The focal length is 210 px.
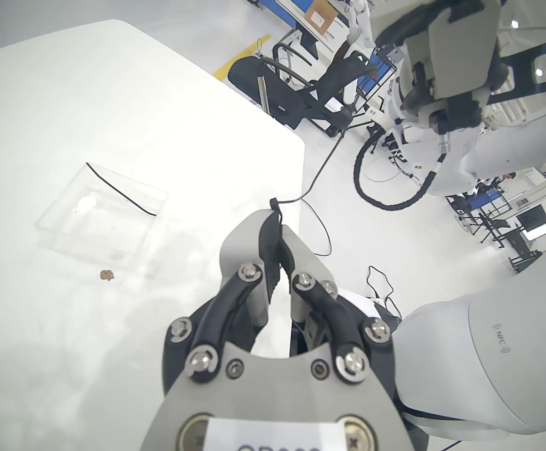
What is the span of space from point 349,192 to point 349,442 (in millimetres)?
2322

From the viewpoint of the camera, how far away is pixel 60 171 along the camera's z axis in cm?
23.6

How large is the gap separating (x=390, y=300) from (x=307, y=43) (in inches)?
93.88

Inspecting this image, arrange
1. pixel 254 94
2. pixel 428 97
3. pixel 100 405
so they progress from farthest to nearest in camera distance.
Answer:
pixel 254 94 > pixel 100 405 > pixel 428 97

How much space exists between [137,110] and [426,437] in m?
0.84

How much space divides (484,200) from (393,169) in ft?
7.54

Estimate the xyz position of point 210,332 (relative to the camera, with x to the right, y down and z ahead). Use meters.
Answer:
(-0.022, 0.035, 0.067)

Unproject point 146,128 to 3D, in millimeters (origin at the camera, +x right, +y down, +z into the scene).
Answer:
(-227, -168, 342)

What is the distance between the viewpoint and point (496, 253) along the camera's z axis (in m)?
3.73

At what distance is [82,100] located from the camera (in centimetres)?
29.7

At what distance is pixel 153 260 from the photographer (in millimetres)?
244

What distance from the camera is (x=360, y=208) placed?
2.15 metres

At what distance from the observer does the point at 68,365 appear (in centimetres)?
16.2

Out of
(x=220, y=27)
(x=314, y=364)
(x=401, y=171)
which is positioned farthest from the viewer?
(x=401, y=171)

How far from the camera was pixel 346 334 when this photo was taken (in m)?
0.07

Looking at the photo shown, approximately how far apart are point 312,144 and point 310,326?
247.0 centimetres

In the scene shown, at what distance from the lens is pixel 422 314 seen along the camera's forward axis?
0.39 metres

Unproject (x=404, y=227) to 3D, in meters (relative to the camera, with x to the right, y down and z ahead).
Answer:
(1.511, 0.022, 2.404)

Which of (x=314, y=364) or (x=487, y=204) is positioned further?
(x=487, y=204)

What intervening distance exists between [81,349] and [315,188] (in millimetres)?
1891

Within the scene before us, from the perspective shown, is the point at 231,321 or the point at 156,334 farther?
the point at 156,334

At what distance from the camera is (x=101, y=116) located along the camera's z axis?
0.30 metres

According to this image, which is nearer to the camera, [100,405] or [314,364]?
[314,364]
